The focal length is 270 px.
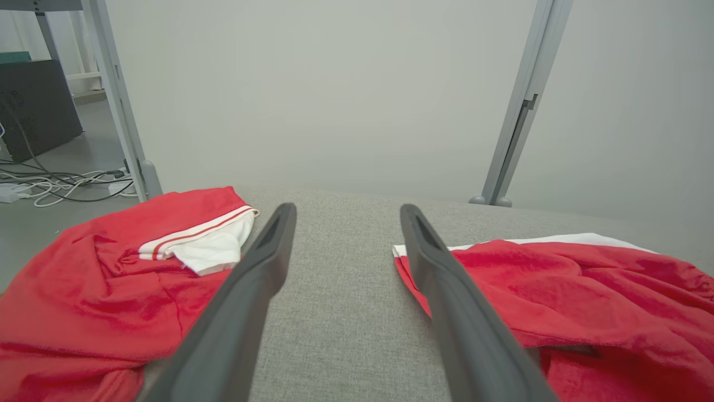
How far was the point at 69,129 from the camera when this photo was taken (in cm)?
145.0

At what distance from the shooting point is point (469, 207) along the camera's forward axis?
412mm

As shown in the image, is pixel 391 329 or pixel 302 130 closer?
pixel 391 329

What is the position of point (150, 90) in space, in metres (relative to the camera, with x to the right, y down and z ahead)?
(-0.524, -0.263, 0.685)

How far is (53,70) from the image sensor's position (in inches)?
51.79

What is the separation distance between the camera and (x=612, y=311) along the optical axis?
176 mm

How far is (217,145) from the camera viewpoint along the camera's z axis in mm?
735

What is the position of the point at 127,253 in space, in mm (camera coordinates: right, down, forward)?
(-183, 48, 214)

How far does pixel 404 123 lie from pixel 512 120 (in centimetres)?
24.4

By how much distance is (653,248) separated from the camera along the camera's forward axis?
1.063 ft

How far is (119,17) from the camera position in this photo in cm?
61.2

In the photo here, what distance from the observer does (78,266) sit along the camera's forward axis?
0.205m

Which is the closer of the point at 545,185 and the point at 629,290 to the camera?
the point at 629,290

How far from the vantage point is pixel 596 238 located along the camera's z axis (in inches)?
11.85

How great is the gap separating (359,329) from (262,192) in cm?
28.6

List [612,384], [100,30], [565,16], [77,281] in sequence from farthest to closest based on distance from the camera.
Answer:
[100,30]
[565,16]
[77,281]
[612,384]

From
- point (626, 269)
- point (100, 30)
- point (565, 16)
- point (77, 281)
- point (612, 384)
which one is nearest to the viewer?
point (612, 384)

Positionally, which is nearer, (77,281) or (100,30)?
(77,281)

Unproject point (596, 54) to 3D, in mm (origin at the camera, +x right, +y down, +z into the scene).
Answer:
(489, -282, 537)

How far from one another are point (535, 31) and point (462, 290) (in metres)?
0.667

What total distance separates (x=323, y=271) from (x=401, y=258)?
0.078m

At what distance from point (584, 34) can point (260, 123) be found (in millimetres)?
729

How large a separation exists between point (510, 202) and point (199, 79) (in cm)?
83.4
